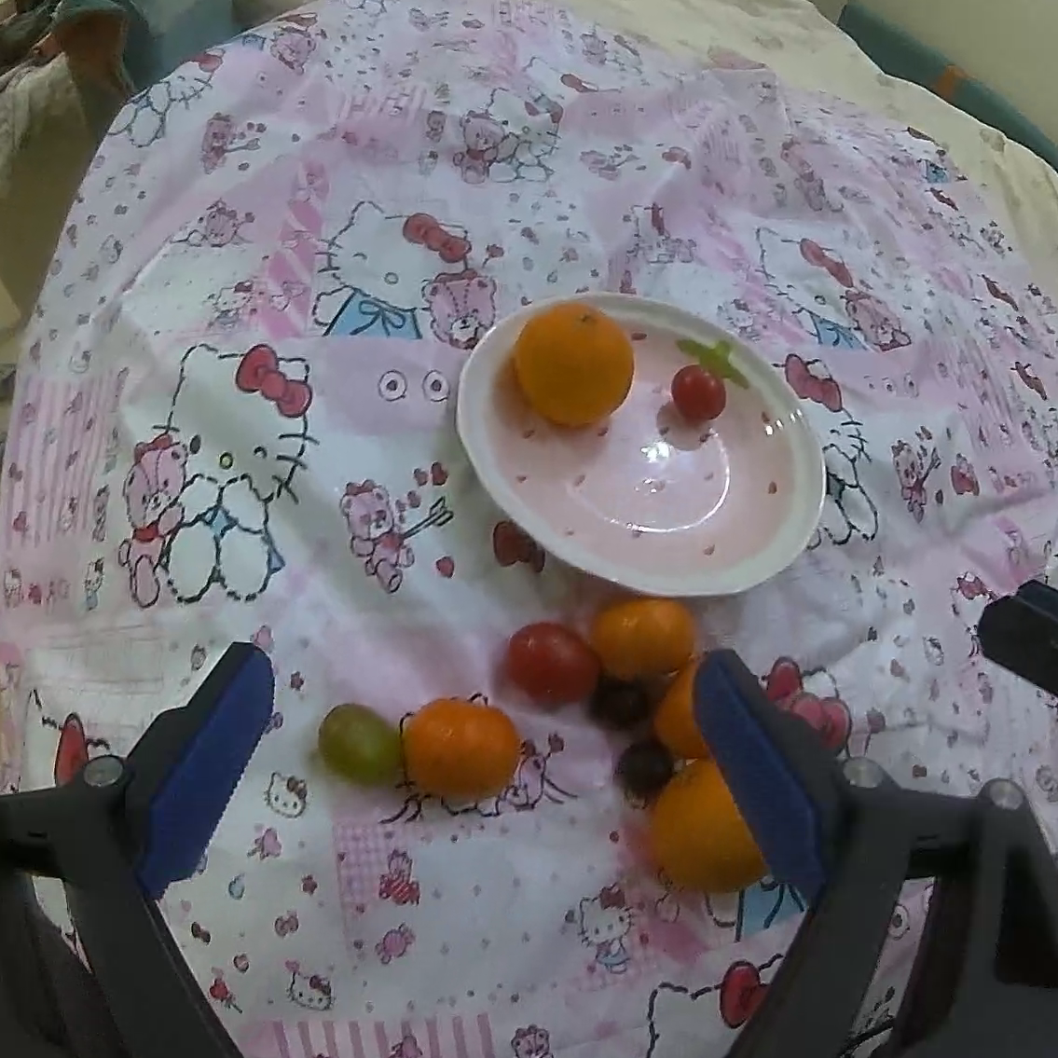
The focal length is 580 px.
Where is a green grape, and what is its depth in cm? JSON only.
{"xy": [355, 738], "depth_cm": 19.1}
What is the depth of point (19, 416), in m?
0.254
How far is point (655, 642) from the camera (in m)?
0.217
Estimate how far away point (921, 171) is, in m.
0.532
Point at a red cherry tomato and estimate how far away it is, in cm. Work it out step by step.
Pixel: (552, 663)
Opposite edges: (527, 694), (577, 634)
Apparent size = sqrt((577 - 527)^2 + (694 - 634)^2) = 78 px
Actual size ≈ 3.2 cm
Distance = focal length * actual size / apparent size = 580 * 3.2 / 78 = 23.8 cm
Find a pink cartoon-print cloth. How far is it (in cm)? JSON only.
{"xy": [298, 229], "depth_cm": 33.1}
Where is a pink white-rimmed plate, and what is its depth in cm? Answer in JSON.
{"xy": [655, 502], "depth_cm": 28.3}
